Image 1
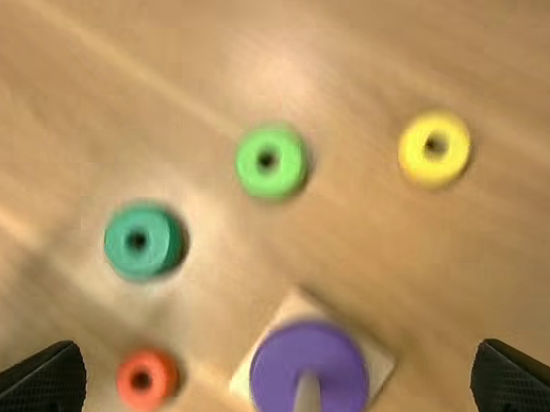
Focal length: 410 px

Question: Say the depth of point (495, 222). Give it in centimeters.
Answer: roughly 28.9 centimetres

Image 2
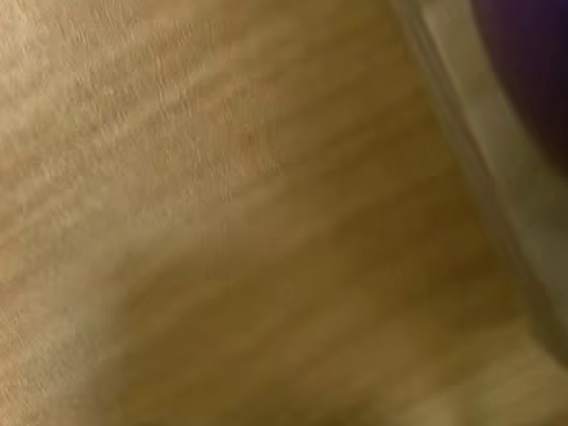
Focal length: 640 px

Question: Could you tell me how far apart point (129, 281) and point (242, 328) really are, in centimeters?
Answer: roughly 1.8 centimetres

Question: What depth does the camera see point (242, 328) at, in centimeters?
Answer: roughly 9.6 centimetres

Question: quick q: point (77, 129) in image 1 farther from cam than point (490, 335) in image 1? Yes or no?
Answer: yes

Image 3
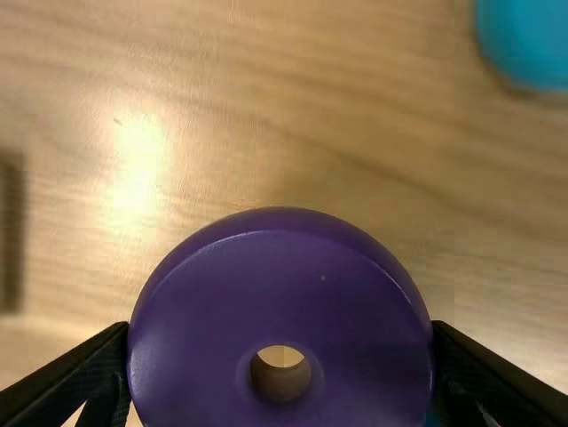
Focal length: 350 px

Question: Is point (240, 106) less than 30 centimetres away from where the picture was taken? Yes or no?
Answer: yes

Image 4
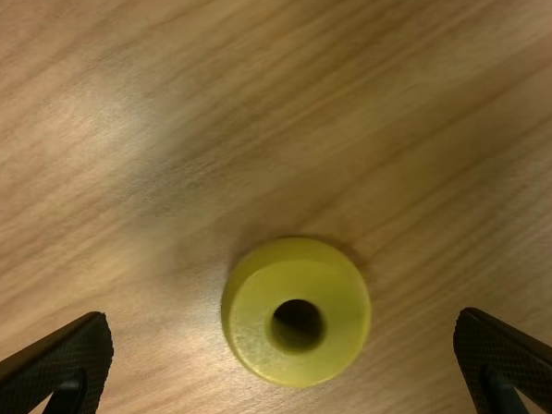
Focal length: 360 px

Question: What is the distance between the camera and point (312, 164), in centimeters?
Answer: roughly 12.1 centimetres

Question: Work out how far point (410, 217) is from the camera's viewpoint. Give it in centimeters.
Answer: roughly 12.4 centimetres

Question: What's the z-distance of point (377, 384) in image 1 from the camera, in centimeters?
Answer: roughly 26.8 centimetres

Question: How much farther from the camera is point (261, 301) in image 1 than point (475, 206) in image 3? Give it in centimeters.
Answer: 16.1 centimetres

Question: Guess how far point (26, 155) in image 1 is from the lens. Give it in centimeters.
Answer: roughly 33.6 centimetres

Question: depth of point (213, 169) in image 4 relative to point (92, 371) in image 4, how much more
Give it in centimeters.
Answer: roughly 4.8 centimetres

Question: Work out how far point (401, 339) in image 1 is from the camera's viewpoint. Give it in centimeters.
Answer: roughly 28.8 centimetres

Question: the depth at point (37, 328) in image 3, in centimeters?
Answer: roughly 17.2 centimetres

